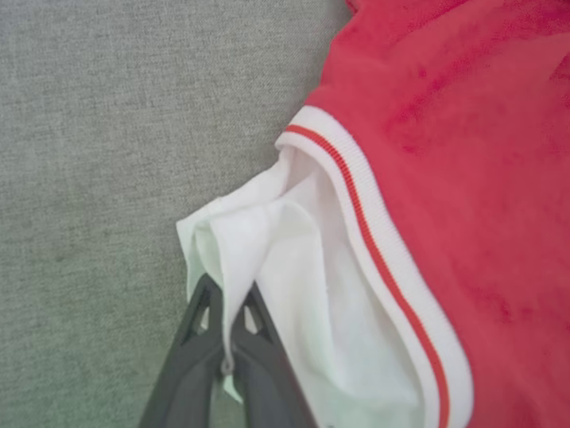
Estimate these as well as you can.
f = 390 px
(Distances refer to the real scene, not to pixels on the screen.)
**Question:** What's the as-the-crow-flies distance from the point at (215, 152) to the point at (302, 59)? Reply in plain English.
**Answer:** The distance separating the point at (215, 152) and the point at (302, 59) is roughly 5.6 centimeters.

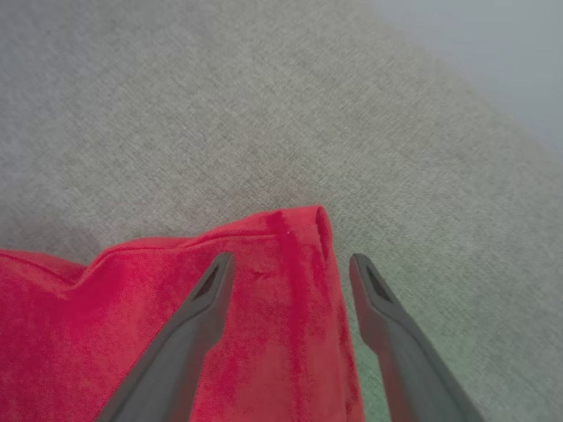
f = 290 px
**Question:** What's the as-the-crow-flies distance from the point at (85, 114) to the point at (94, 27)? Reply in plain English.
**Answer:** The distance separating the point at (85, 114) and the point at (94, 27) is roughly 5.7 centimeters.

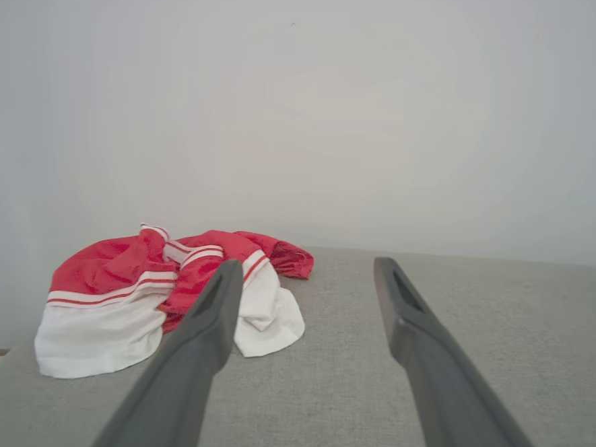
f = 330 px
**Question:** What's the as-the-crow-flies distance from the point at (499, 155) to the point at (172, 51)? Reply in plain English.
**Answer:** The distance separating the point at (499, 155) and the point at (172, 51) is roughly 61.5 centimeters.

